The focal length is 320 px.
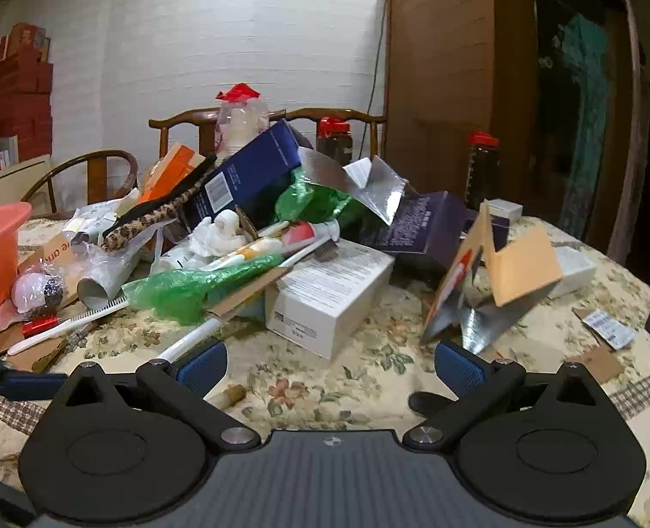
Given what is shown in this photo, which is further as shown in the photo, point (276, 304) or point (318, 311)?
point (276, 304)

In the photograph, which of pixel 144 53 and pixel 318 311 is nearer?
pixel 318 311

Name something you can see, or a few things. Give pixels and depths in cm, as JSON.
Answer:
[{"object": "floral tablecloth", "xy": [366, 365], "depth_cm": 22.8}, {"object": "white box", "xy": [328, 296], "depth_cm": 23.1}, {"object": "blue carton", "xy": [246, 176], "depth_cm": 32.7}, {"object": "green plastic bag", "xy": [203, 283], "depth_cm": 22.2}]

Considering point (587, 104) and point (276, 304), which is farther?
point (587, 104)

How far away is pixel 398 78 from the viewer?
1.256 meters

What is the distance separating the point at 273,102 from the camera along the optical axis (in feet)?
4.294

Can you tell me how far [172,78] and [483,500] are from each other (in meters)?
1.604

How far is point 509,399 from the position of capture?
0.071 meters

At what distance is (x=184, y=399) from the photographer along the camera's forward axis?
2.68 inches

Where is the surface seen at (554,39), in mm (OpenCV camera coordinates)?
(724, -719, 628)

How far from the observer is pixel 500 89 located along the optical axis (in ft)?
2.233

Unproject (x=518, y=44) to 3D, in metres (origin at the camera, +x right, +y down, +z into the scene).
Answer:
(0.540, -0.623, 0.626)

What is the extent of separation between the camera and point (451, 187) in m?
1.003

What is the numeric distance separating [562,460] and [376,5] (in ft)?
5.851

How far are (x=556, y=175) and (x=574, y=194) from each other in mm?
154

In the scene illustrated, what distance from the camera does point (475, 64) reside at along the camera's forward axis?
2.372 feet

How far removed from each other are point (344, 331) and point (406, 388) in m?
0.063

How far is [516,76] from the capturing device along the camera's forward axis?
672 mm
